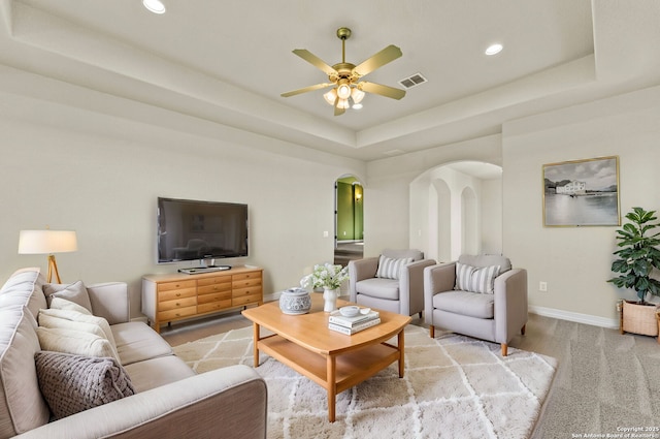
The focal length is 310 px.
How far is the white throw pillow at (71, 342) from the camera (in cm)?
117.3
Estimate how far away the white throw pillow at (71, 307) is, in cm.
180.0
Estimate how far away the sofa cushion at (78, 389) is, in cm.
97.4
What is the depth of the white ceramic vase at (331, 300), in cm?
266.2
